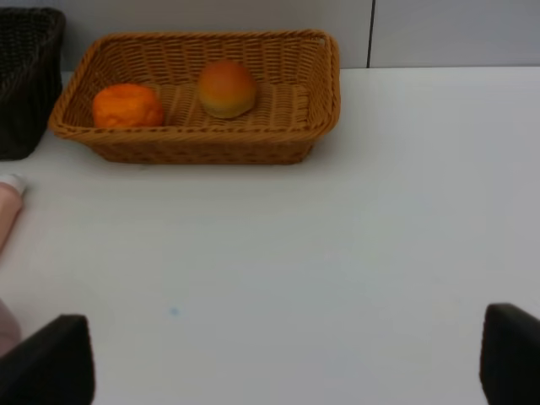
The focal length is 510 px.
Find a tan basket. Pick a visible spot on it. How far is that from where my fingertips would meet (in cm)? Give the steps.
Where the fingertips would meet: at (288, 337), depth ~ 12.0 cm
Tan basket: at (293, 65), depth ~ 61.9 cm
Ahead = object depth - fingertip depth = 61.9 - 12.0 = 49.9 cm
Right of the fingertips ~ 2.5 cm
Down from the fingertips ~ -20.2 cm
Total distance = sqrt(ahead**2 + right**2 + down**2) = sqrt(49.9**2 + 2.5**2 + (-20.2)**2) = 53.9 cm
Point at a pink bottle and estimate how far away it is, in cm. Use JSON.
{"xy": [12, 183], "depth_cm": 50.8}
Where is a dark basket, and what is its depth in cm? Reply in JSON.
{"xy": [30, 31], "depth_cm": 61.6}
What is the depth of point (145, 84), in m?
0.64
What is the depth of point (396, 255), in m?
0.45
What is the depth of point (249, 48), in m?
0.61
